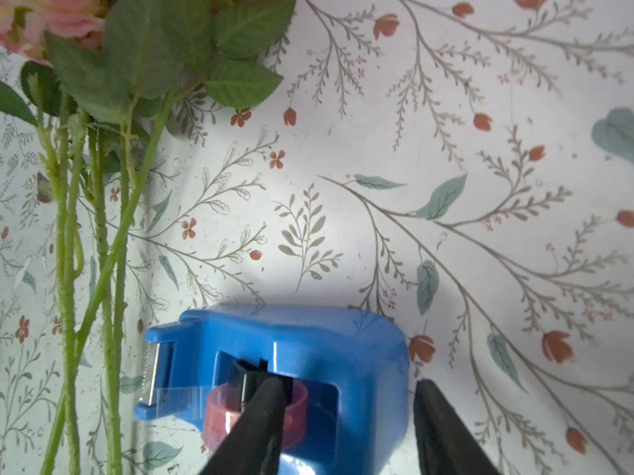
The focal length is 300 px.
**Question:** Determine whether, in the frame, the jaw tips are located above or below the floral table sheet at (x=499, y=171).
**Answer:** Below.

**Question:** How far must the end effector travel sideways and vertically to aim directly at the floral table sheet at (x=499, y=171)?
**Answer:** Right by 6.9 centimetres, up by 4.8 centimetres.

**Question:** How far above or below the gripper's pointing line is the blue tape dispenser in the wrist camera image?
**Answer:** Up by 0.7 centimetres.

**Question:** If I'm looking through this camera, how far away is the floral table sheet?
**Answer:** 13.9 centimetres.

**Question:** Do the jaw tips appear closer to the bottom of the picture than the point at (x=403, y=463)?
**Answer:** No.

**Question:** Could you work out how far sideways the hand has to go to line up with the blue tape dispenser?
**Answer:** Left by 0.5 centimetres.

